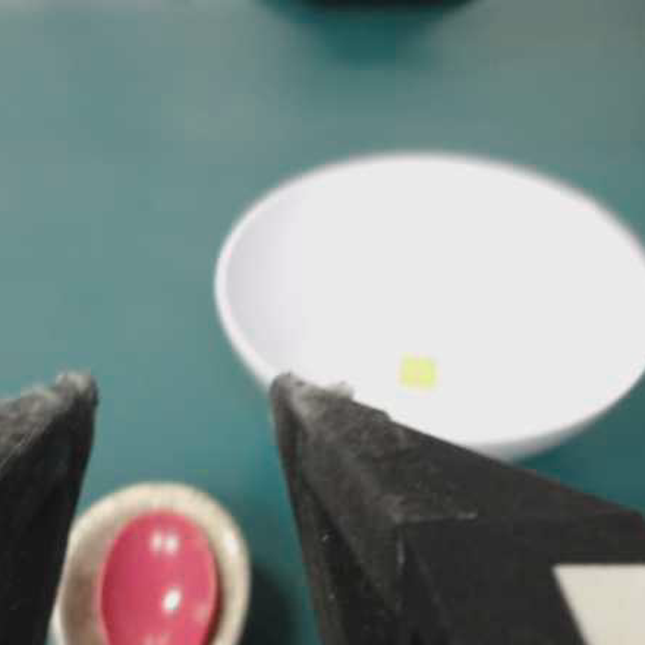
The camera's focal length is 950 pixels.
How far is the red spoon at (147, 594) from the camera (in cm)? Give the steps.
Real size ≈ 3.9 cm
Endpoints: (98, 594), (217, 594)
Apparent size = 217 - 98 = 119 px
Distance = focal length * real size / apparent size = 950 * 3.9 / 119 = 31.1 cm
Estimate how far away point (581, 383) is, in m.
0.34
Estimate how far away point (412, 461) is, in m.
0.10
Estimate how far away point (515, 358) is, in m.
0.38
